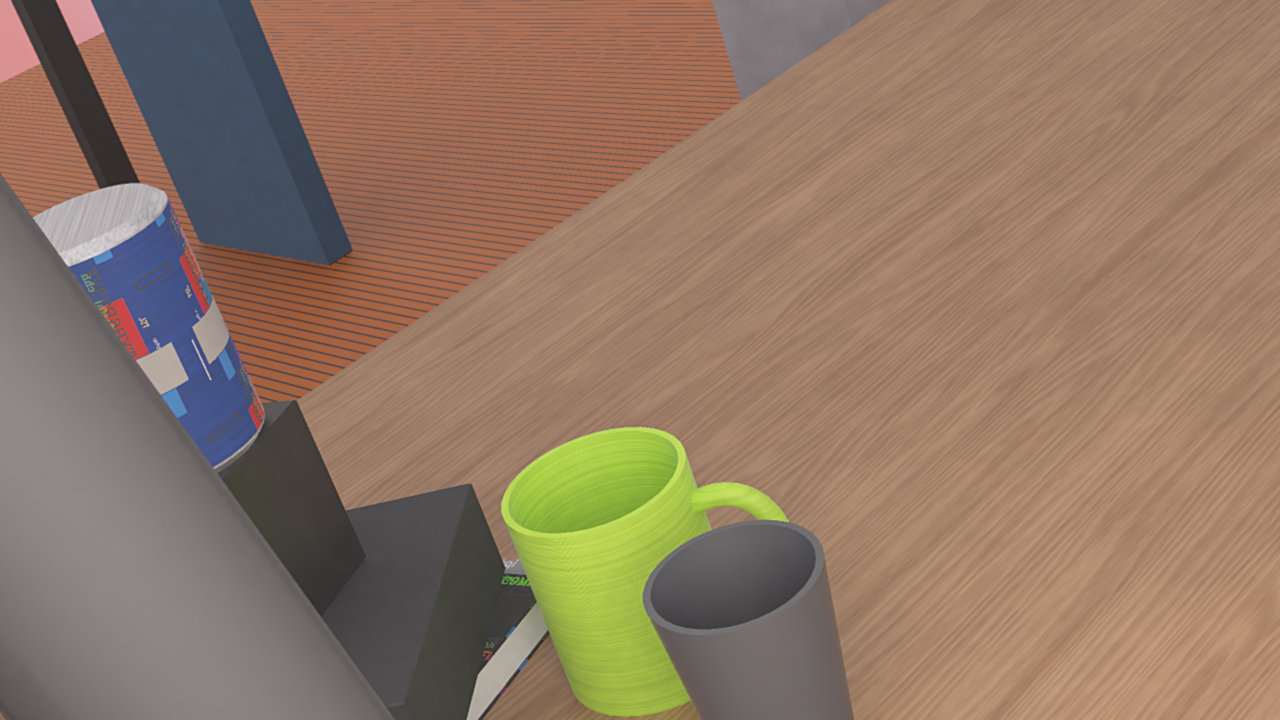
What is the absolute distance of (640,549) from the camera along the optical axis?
0.742 meters

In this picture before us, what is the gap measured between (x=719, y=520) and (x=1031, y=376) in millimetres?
176

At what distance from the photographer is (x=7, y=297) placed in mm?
367

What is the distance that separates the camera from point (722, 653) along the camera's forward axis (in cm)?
63.7

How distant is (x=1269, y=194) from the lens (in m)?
1.017

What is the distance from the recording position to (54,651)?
38.5 cm

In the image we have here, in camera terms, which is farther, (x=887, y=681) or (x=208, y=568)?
(x=887, y=681)

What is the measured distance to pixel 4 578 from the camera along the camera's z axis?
37.6cm

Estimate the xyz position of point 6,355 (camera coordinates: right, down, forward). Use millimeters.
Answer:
(-127, -1, 366)

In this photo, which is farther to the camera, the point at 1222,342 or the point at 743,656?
the point at 1222,342

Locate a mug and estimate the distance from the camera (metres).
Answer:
[612, 556], 0.740 metres

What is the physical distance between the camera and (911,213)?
3.728ft

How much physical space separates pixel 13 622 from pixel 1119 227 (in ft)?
2.559

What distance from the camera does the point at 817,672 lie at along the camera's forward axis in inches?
25.71

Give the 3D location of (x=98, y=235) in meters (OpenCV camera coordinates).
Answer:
(-0.206, -0.047, 0.694)

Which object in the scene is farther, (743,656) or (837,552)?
(837,552)

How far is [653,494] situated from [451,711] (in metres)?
0.132

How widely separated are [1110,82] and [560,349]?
419mm
